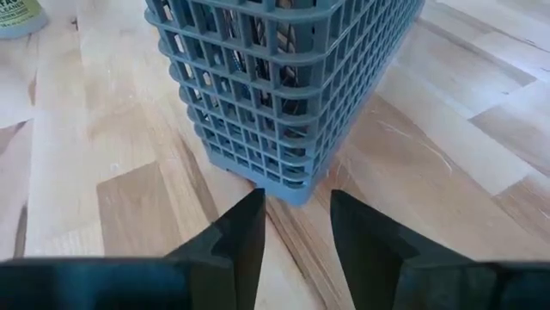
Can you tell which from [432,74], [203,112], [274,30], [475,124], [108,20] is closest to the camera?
[274,30]

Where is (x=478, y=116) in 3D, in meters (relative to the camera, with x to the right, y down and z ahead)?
(0.155, -0.027, 0.209)

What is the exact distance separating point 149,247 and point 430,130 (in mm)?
205

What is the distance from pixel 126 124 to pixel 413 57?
0.26 m

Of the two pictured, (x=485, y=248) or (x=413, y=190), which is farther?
(x=413, y=190)

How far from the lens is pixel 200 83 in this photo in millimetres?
128

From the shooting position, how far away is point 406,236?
6.9 centimetres

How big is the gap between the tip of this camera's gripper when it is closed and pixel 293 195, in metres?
0.06

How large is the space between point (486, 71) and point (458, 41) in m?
0.05

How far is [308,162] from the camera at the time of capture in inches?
5.43

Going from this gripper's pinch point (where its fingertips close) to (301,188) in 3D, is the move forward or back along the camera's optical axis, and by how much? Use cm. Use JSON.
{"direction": "forward", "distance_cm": 5.0}

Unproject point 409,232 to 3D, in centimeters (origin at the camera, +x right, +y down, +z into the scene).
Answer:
(3.5, 2.0, 7.1)

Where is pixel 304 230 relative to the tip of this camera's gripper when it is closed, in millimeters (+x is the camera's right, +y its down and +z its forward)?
(8, 27, 54)

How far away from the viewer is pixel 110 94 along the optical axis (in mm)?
252

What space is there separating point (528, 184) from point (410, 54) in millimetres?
147

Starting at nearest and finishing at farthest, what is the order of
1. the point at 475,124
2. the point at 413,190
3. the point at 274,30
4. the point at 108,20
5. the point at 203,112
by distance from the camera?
1. the point at 274,30
2. the point at 203,112
3. the point at 413,190
4. the point at 475,124
5. the point at 108,20

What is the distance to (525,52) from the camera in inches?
9.93

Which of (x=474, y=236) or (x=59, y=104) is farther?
(x=59, y=104)

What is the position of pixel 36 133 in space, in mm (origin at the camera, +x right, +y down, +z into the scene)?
(-194, -15, 226)

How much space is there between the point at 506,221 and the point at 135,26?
395mm

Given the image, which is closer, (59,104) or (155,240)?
(155,240)

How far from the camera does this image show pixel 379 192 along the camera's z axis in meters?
0.17

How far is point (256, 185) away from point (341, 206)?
99mm

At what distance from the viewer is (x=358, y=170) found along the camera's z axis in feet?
0.61

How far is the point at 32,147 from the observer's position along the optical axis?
0.22m

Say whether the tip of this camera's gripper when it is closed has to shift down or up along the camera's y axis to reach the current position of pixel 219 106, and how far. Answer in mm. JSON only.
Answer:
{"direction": "up", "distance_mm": 41}

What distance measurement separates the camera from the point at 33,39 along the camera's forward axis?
0.33m
